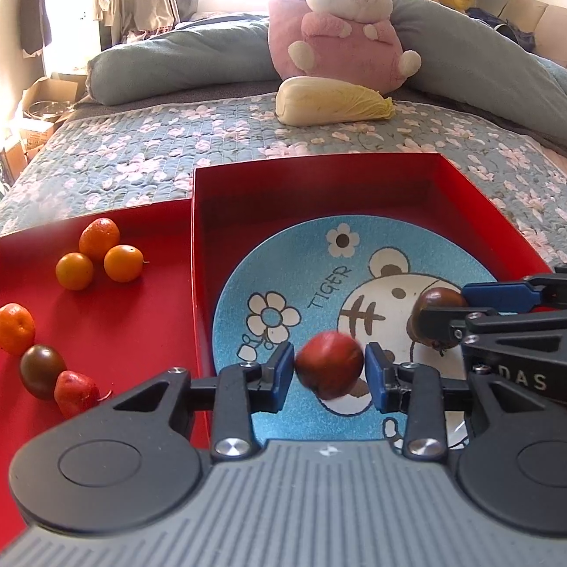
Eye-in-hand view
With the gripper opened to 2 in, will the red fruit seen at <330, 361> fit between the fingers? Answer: Yep.
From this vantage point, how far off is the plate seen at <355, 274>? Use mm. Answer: It's roughly 257 mm from the lens.
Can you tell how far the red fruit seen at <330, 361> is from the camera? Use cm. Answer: I'd estimate 13.4 cm.
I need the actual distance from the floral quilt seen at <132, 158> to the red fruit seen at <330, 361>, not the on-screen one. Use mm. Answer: Close to 422 mm.
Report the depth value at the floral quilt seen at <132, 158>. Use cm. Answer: Somewhere near 37.8 cm.
